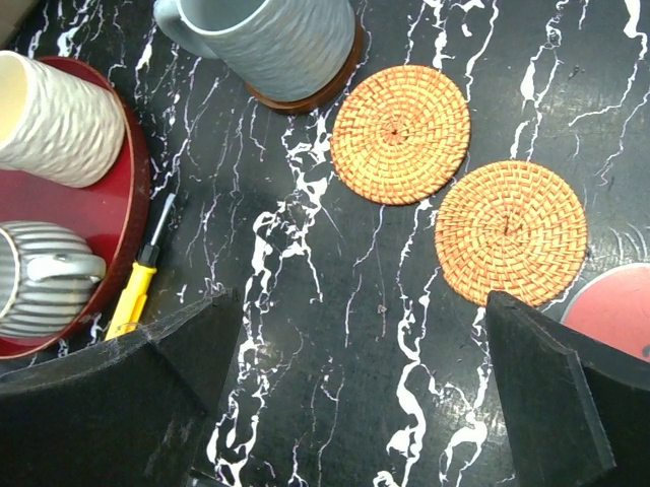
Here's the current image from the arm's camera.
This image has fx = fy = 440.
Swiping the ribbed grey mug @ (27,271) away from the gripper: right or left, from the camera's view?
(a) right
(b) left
b
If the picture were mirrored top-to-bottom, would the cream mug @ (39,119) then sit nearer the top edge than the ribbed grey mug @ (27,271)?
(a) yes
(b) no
b
